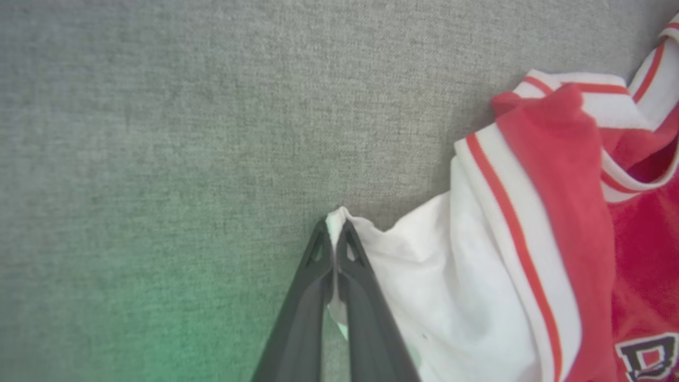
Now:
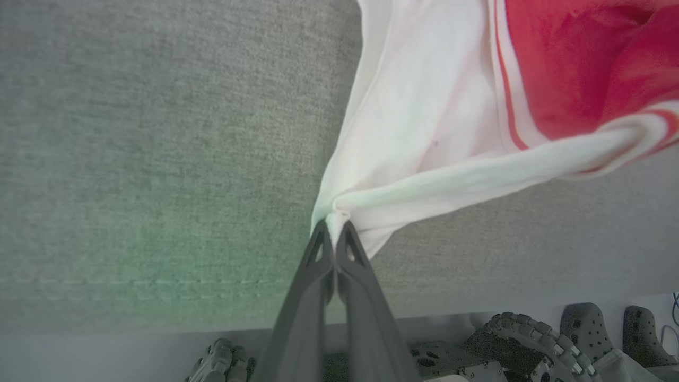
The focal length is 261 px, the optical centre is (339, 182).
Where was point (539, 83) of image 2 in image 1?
out of view
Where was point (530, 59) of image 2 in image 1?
out of view
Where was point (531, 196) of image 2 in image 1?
out of view
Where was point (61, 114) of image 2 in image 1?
out of view
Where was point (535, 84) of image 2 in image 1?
out of view
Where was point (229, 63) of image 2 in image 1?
out of view
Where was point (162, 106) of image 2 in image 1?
out of view
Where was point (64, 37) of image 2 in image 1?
out of view
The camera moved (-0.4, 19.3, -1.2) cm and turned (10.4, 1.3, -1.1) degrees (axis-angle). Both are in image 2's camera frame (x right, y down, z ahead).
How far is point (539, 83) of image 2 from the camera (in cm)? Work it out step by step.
In image 1: out of view, so can't triangulate
Depth ≈ 11.5 cm
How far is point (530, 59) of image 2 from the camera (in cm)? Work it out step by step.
In image 1: out of view, so can't triangulate
Depth ≈ 11.2 cm
